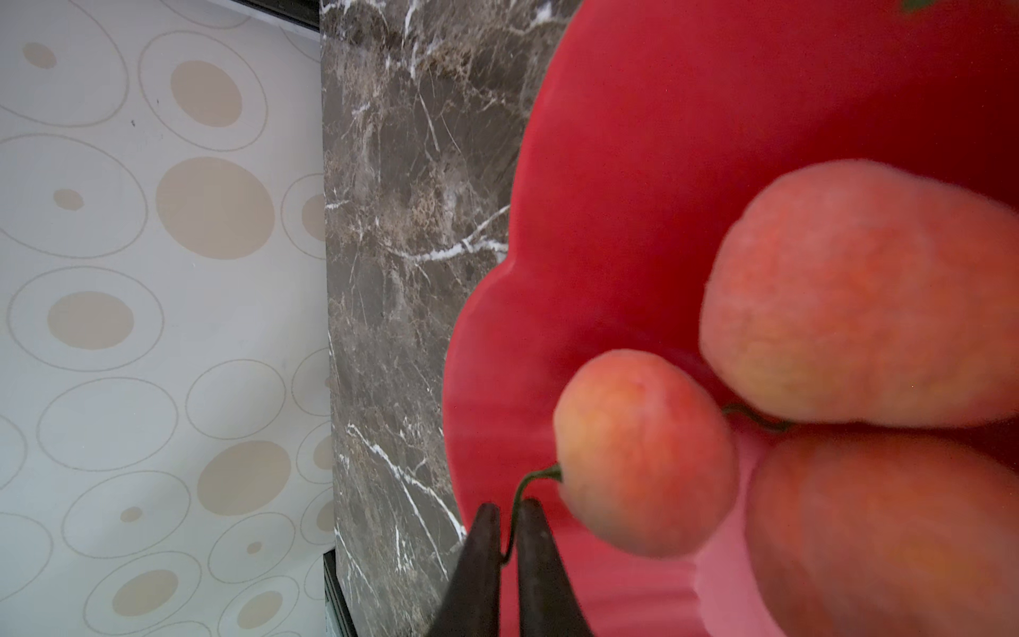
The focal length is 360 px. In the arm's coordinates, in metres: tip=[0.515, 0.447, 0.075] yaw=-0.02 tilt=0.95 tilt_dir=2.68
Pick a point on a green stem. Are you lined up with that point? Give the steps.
Green stem: pixel (557, 472)
Where the gripper would land if lowered vertically: (514, 518)
Offset right in the image ≈ 0.012 m
Offset up in the image ≈ 0.016 m
Image right, in the arm's axes = (cos(yaw), sin(yaw)) = (cos(-0.02), sin(-0.02)) = (1.000, -0.020)
Image up, in the arm's axes = (-sin(yaw), cos(yaw)) = (0.020, 1.000)
Move = offset right × image right + offset up × image up = 0.012 × (1.000, -0.020) + 0.016 × (0.020, 1.000) = (0.012, 0.016) m
New position = tip + move = (0.515, 0.447) + (0.012, 0.016) = (0.527, 0.463) m
Length of the move = √(0.012² + 0.016²) = 0.02000 m
Lined up (within 0.02 m)? 0.02000 ≥ 0.02, so no
